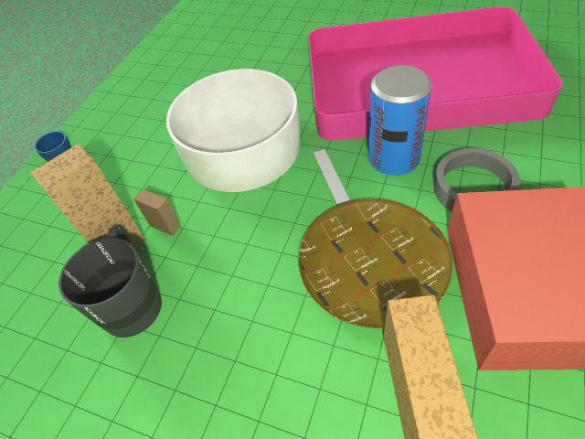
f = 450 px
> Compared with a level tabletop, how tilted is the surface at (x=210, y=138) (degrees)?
0
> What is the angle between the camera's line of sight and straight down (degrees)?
38
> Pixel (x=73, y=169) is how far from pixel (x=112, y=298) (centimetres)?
13
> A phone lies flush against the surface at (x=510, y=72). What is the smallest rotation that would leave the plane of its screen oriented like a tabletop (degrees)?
0
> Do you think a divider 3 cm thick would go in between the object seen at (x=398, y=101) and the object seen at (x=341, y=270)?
Yes
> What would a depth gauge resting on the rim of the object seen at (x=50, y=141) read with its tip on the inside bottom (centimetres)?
2
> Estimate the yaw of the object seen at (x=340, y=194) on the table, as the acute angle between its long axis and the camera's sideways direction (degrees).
74
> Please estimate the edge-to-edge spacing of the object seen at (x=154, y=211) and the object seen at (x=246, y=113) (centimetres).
6
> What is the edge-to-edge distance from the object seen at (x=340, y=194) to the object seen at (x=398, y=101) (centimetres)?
5
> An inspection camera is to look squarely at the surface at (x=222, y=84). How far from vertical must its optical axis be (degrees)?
89
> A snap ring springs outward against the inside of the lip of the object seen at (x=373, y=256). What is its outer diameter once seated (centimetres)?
16
